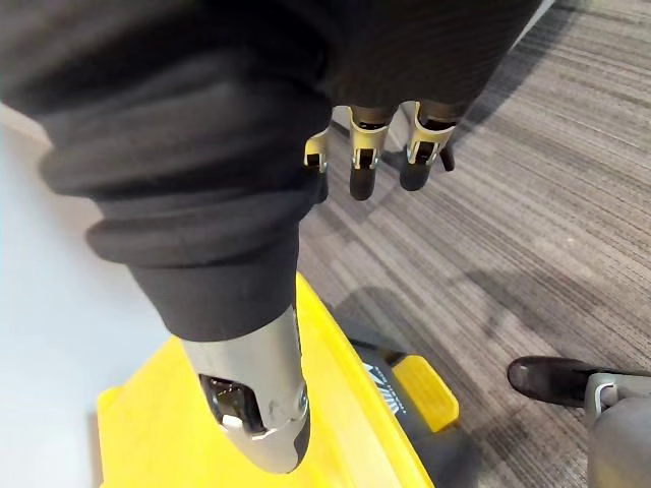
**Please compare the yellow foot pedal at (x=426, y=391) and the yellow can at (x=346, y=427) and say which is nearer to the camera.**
yellow can

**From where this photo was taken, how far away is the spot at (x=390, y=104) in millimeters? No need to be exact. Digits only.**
75

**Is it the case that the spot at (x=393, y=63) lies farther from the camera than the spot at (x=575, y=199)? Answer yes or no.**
no

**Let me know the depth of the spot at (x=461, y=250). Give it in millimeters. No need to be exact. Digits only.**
601

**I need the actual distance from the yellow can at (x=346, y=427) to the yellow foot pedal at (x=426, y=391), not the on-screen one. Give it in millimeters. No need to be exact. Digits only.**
358

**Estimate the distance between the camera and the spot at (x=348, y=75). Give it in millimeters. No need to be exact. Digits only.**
60

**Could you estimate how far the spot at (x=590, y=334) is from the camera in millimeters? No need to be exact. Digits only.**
473

